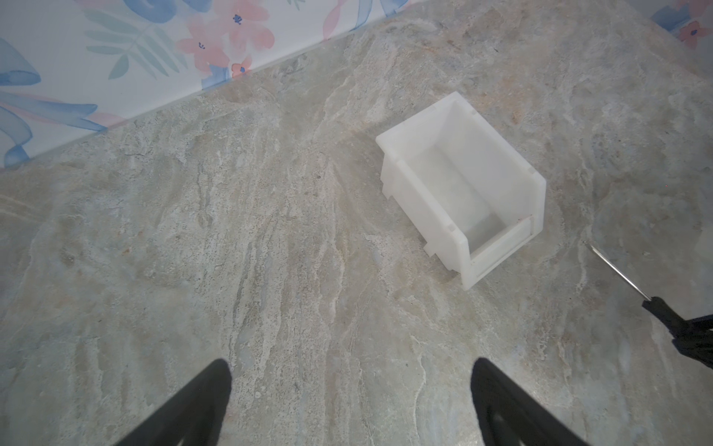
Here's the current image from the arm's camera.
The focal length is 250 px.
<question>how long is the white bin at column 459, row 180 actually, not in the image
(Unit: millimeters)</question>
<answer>185 mm</answer>
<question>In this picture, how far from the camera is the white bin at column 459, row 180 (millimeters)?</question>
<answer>335 mm</answer>
